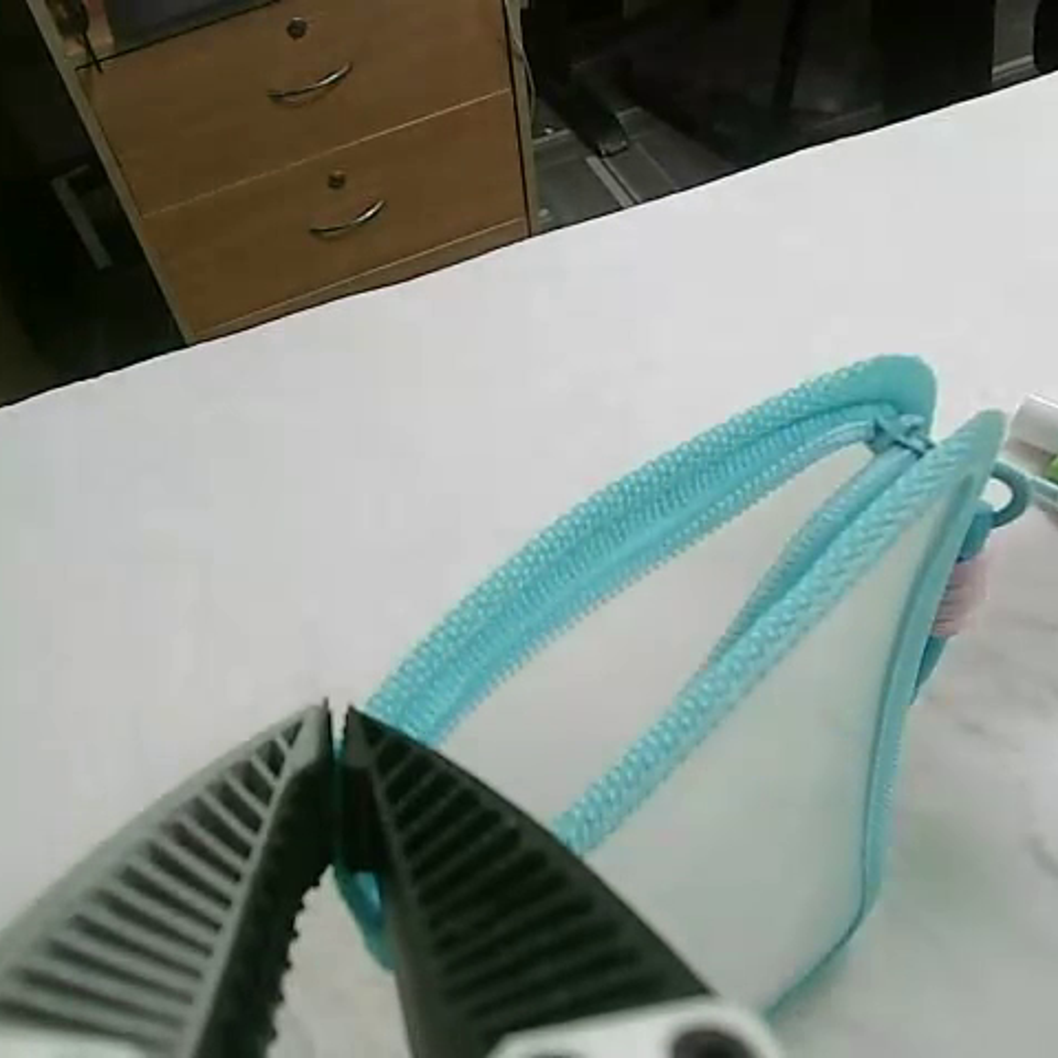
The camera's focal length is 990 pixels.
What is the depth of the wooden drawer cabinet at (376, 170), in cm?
162.1
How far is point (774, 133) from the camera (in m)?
2.274
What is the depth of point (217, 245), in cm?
166.0
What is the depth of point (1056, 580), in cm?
40.3
